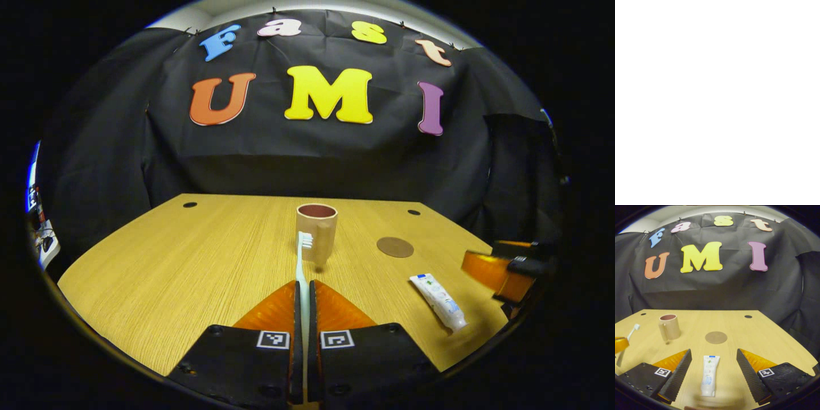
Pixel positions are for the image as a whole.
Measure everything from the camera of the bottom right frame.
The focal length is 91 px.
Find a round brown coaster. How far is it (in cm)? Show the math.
Pixel: (716, 337)
Opposite edges: (705, 337), (727, 337)
Size in the image = 727 - 705 = 22 px
True size ≈ 9.2 cm
Depth = focal length · true size / size in the image = 91 · 9.2 / 22 = 38.1 cm
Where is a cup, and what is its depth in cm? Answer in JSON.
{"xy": [669, 326], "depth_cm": 31.1}
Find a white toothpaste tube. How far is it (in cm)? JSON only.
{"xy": [709, 374], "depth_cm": 16.9}
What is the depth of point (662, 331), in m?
0.27
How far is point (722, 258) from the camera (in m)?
0.63
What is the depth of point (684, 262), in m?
0.66
